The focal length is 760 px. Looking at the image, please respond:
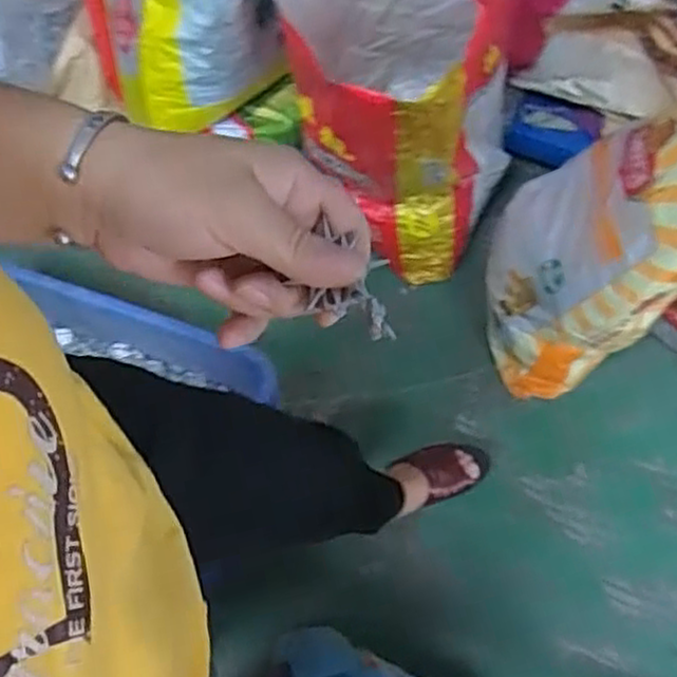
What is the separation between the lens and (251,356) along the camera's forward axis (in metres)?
1.027

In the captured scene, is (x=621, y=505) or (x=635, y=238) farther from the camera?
(x=621, y=505)

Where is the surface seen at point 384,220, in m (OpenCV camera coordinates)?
(0.079, -0.196, 1.276)

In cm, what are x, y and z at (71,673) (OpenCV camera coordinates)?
(-7.2, 9.0, 20.3)

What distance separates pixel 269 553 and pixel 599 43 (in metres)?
0.949

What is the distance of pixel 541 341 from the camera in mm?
1206

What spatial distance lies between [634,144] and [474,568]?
0.676 m

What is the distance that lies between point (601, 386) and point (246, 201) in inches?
45.64

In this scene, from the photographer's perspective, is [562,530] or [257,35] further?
[562,530]

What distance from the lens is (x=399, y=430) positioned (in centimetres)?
131.3

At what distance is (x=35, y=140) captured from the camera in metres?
0.285

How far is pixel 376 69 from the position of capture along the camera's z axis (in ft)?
3.962

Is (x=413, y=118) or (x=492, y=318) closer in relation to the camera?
(x=413, y=118)

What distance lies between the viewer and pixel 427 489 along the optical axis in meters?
1.085

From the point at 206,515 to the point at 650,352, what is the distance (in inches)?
34.59

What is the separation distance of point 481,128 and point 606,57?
0.244 m

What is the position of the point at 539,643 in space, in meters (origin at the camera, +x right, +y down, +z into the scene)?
(0.310, 0.471, 1.147)

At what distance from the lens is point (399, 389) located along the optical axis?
1.311m

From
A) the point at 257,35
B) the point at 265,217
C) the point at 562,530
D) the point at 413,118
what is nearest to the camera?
the point at 265,217

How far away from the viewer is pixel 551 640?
1.146m

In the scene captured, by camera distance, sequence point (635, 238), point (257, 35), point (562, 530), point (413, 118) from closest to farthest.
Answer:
point (413, 118), point (635, 238), point (257, 35), point (562, 530)

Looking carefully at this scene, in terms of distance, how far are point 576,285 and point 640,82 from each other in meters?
0.378

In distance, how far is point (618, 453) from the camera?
1.218 metres
